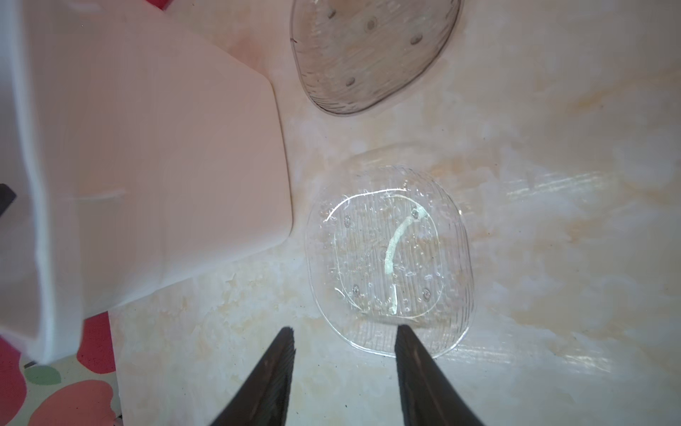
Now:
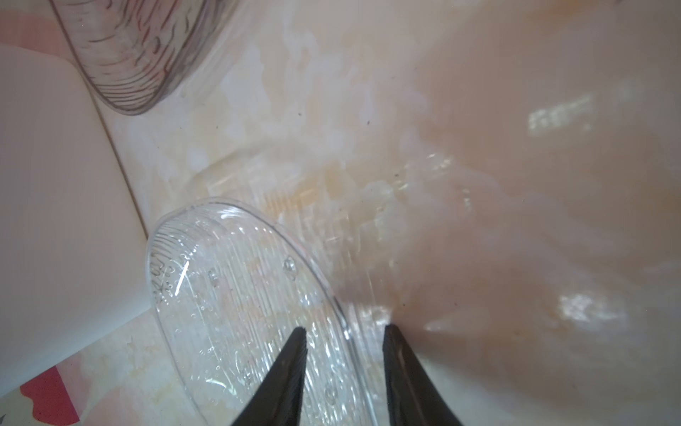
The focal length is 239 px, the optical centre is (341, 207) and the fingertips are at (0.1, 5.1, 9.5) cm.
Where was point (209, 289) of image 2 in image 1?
[340, 230]
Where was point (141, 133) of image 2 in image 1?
[314, 127]
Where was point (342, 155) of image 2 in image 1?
[465, 152]
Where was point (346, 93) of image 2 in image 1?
[474, 123]
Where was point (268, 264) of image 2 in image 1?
[399, 211]
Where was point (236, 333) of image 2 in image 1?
[356, 260]
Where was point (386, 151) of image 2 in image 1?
[491, 152]
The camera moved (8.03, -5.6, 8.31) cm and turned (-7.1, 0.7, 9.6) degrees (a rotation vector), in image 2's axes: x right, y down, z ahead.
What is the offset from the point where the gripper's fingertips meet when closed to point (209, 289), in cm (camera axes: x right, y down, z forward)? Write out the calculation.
Same point in image 1: (340, 230)
Lens distortion: small
Without the rotation = (340, 230) rotated by (7.1, -0.7, -9.6) degrees = (338, 201)
Parallax in x = 338 - 209 = 129 px
Pixels from centre = 338 - 341 = -3 px
Depth = (focal length * move right - pixels from centre * move ahead) / parallax = (239 * 8.03 - (-3) * 8.31) / 129 = (1919.17 - (-24.93)) / 129 = 1944.1 / 129 = 15.1 cm
Right of the camera ~ -8.4 cm
Down from the camera ~ 4.8 cm
From the fingertips = (right, down, depth) - fingertips = (-8.4, 4.8, 15.1) - (0.1, 5.1, 9.5) = (-8.5, -0.3, 5.6) cm
Would the fingertips close on that exact spot? no
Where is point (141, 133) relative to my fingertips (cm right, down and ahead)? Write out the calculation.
Same point in image 1: (314, 127)
Lens distortion: small
Without the rotation = (314, 127) rotated by (7.1, -0.7, -9.6) degrees = (293, 99)
Parallax in x = 293 - 141 = 152 px
Pixels from centre = 293 - 341 = -48 px
Depth = (focal length * move right - pixels from centre * move ahead) / parallax = (239 * 8.03 - (-48) * 8.31) / 152 = (1919.17 - (-398.88)) / 152 = 2318.05 / 152 = 15.3 cm
Right of the camera ~ -12.9 cm
Down from the camera ~ -4.4 cm
From the fingertips = (right, down, depth) - fingertips = (-12.9, -4.4, 15.3) - (0.1, 5.1, 9.5) = (-13.0, -9.5, 5.8) cm
Would the fingertips close on that exact spot? no
